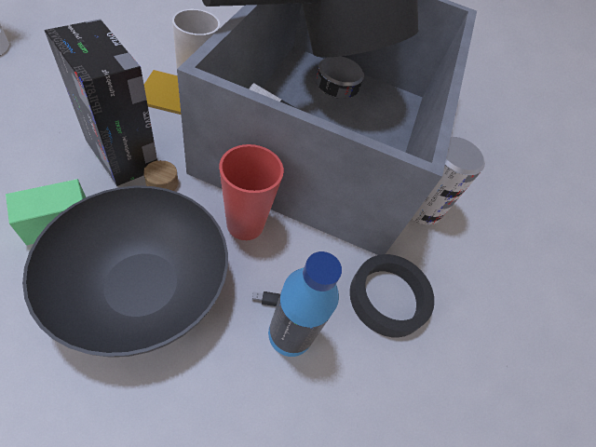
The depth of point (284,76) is 70.8 cm.
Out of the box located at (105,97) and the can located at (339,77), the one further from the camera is the can.
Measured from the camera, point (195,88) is 42.1 cm away.
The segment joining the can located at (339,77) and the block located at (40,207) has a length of 49.8 cm.
